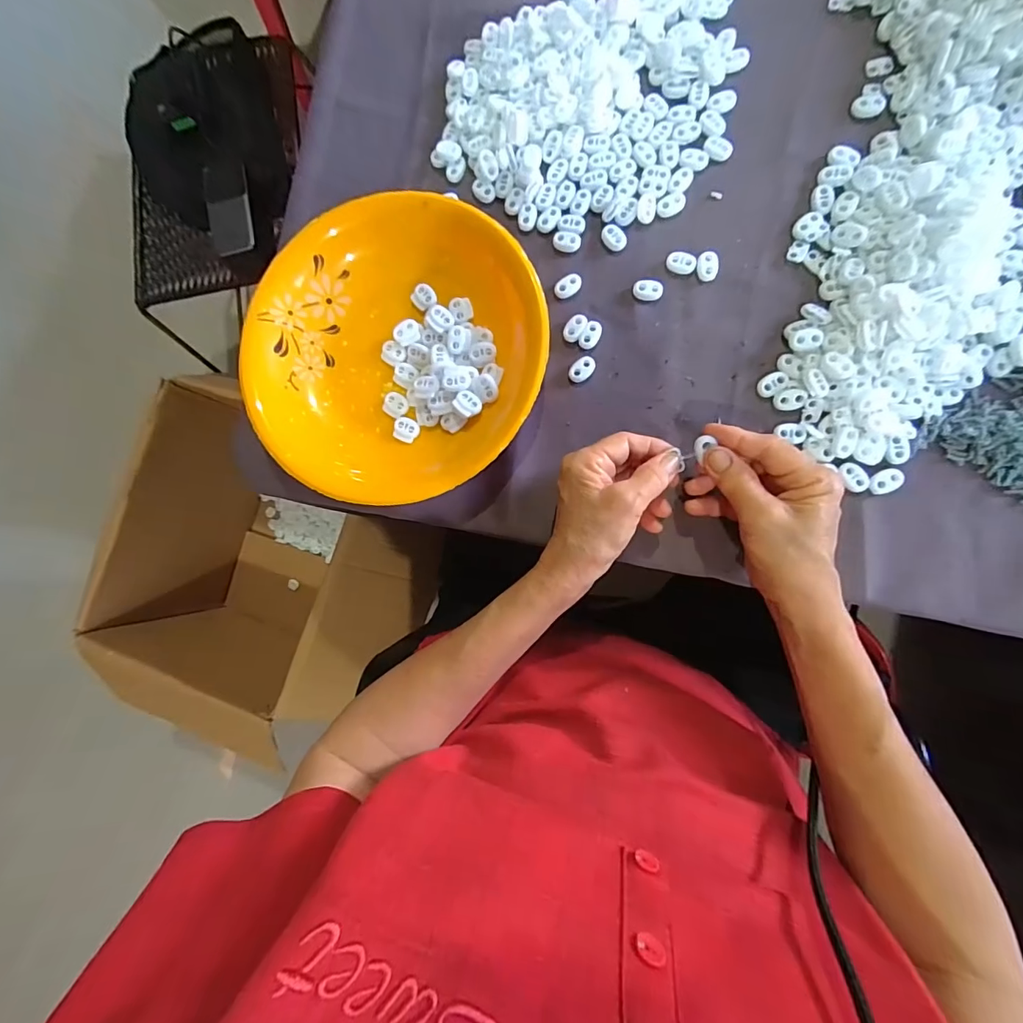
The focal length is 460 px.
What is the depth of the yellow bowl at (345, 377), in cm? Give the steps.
Edge pixels: (389, 191), (389, 507)
True span ≈ 25.2 cm
Apparent span = 507 − 191 = 316 px
Distance = focal length × true span / apparent span = 460 × 25.2 / 316 = 36.7 cm
